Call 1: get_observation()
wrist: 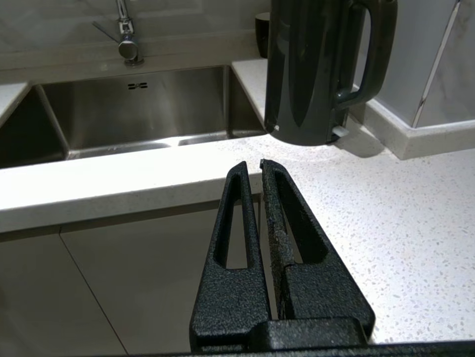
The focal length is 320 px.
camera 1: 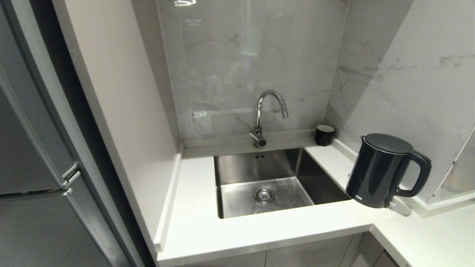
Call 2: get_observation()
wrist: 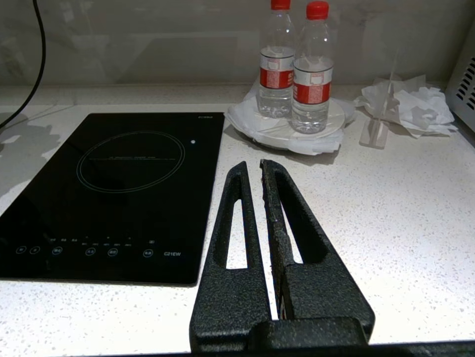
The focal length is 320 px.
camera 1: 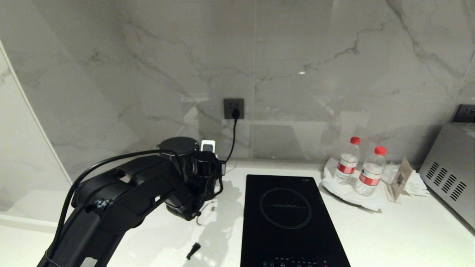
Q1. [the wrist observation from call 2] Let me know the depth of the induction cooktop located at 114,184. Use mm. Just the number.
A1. 514

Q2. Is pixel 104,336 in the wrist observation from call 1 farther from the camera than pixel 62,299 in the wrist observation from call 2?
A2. yes

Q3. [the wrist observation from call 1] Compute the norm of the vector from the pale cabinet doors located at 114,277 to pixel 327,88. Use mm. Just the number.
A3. 464

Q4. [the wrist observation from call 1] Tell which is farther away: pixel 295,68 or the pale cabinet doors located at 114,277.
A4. pale cabinet doors located at 114,277

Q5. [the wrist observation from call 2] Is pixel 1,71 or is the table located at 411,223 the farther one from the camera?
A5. pixel 1,71

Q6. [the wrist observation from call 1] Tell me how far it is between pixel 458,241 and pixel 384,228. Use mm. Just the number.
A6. 76

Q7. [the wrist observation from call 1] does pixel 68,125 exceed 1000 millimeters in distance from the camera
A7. no

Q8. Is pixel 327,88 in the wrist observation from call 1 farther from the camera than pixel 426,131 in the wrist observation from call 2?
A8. no

